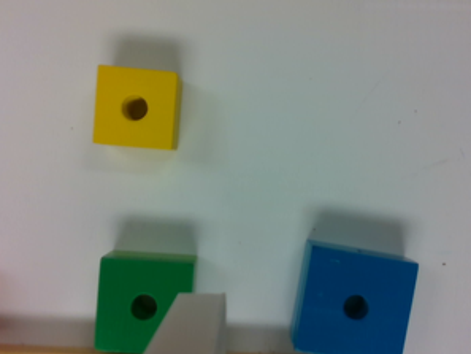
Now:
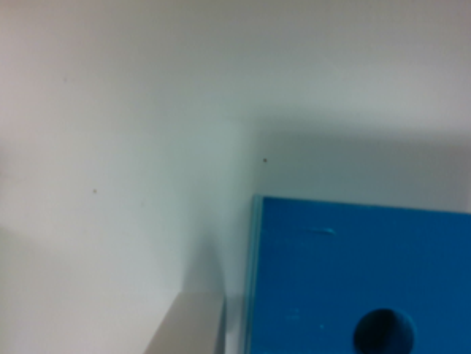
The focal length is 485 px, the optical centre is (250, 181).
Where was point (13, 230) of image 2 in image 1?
[205, 256]
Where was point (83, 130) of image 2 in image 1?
[234, 214]
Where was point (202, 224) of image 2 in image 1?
[285, 255]
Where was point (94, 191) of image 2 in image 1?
[239, 239]
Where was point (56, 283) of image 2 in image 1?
[222, 279]
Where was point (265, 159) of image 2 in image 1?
[313, 226]
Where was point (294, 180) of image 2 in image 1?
[326, 235]
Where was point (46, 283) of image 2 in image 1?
[218, 279]
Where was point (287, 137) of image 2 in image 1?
[323, 216]
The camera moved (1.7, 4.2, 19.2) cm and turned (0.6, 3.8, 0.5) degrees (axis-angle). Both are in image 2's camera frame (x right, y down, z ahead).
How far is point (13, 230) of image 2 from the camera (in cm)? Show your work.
Same point in image 1: (205, 256)
Lens distortion: small
With the camera's turn undone = (205, 256) rotated by (-0.6, -3.8, -0.5) degrees = (173, 262)
Parallax in x = 173 - 13 = 160 px
Pixels from centre = 173 - 250 = -77 px
Depth = (focal length * move right - pixels from centre * move ahead) / parallax = (485 * 1.7 - (-77) * 19.2) / 160 = (824.5 - (-1478.4)) / 160 = 2302.9 / 160 = 14.4 cm
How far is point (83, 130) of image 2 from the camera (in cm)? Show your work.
Same point in image 1: (234, 214)
Lens distortion: small
With the camera's turn undone = (234, 214) rotated by (-0.6, -3.8, -0.5) degrees = (202, 220)
Parallax in x = 202 - 83 = 119 px
Pixels from centre = 202 - 250 = -48 px
Depth = (focal length * move right - pixels from centre * move ahead) / parallax = (485 * 1.7 - (-48) * 19.2) / 119 = (824.5 - (-921.6)) / 119 = 1746.1 / 119 = 14.7 cm
